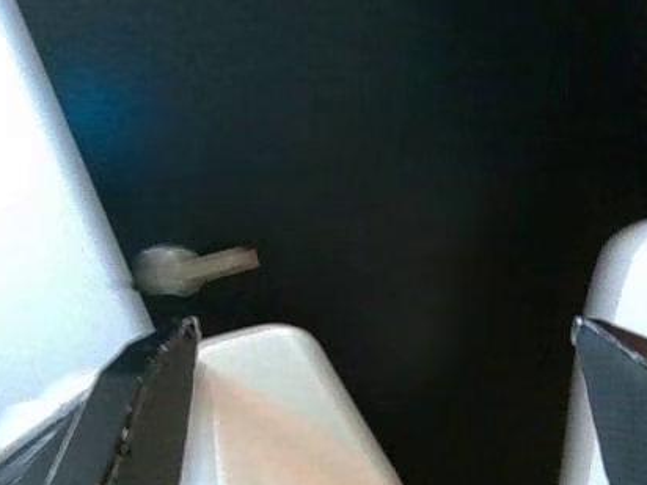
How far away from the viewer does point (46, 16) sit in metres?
0.850

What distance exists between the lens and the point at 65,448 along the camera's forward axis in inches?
3.01

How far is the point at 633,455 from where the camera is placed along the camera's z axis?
0.298ft

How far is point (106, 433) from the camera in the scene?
0.078 m

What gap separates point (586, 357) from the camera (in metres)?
0.111

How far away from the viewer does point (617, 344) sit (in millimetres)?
98

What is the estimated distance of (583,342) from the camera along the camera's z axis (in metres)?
0.111

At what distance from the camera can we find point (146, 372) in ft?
0.288
